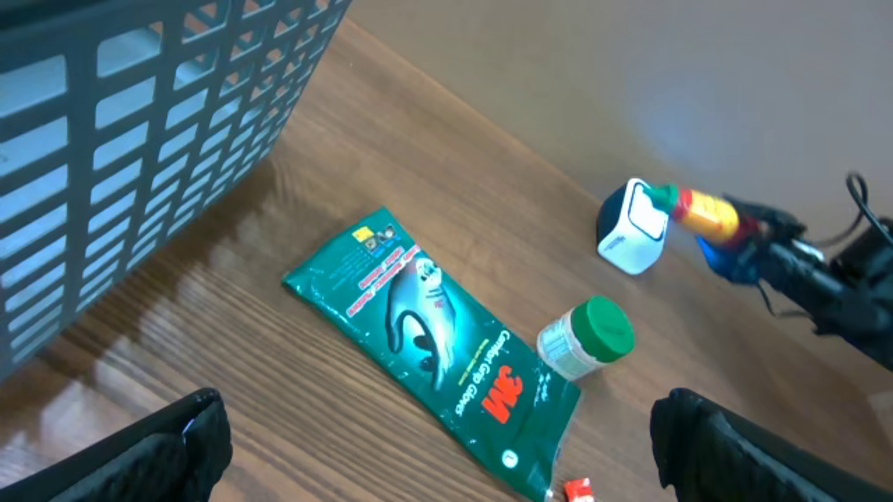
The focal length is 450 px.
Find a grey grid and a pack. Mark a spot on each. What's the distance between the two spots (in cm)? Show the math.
Grey grid: pixel (106, 187), depth ≈ 20.7 cm
Pack: pixel (370, 279), depth ≈ 41.2 cm
Difference across the image ≈ 10.3 cm
Depth difference = 41.2 - 20.7 = 20.5 cm
Total distance = √(difference across the image² + depth difference²) = √(10.3² + 20.5²) = 22.9 cm
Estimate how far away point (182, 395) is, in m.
0.301
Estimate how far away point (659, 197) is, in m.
0.604
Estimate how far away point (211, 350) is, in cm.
32.7
